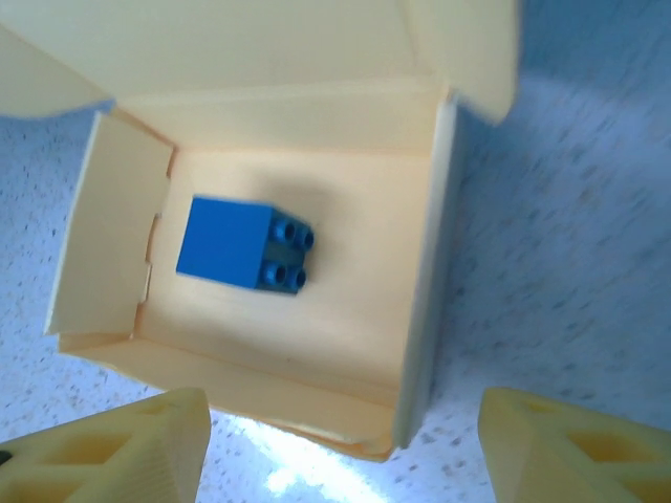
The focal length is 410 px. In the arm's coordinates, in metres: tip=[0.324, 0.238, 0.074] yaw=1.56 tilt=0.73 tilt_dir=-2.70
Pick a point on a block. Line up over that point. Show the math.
Block: at (247, 245)
Spot straight below the gripper: (406, 378)
Gap right in the picture ≈ -0.049 m
Gap up in the picture ≈ 0.048 m
Picture right, in the arm's axes = (cos(yaw), sin(yaw)) = (cos(1.56), sin(1.56)) = (0.011, 1.000)
Picture up, in the arm's axes = (-sin(yaw), cos(yaw)) = (-1.000, 0.011)
Move = gap right × picture right + gap up × picture up = -0.049 × (0.011, 1.000) + 0.048 × (-1.000, 0.011) = (-0.049, -0.048) m
Target = tip + move = (0.324, 0.238) + (-0.049, -0.048) = (0.275, 0.190) m
Distance to move = √((-0.049)² + (-0.048)²) = 0.069 m
Lined up before the move (within 0.02 m)? 0.069 ≥ 0.02, so no
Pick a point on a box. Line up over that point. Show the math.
Box: at (297, 105)
Spot straight below the gripper: (406, 378)
Gap right in the picture ≈ -0.028 m
Gap up in the picture ≈ 0.098 m
Picture right, in the arm's axes = (cos(yaw), sin(yaw)) = (cos(1.56), sin(1.56)) = (0.011, 1.000)
Picture up, in the arm's axes = (-sin(yaw), cos(yaw)) = (-1.000, 0.011)
Move = gap right × picture right + gap up × picture up = -0.028 × (0.011, 1.000) + 0.098 × (-1.000, 0.011) = (-0.098, -0.027) m
Target = tip + move = (0.324, 0.238) + (-0.098, -0.027) = (0.226, 0.211) m
Distance to move = √((-0.098)² + (-0.027)²) = 0.102 m
Lined up before the move (within 0.02 m)? 0.102 ≥ 0.02, so no
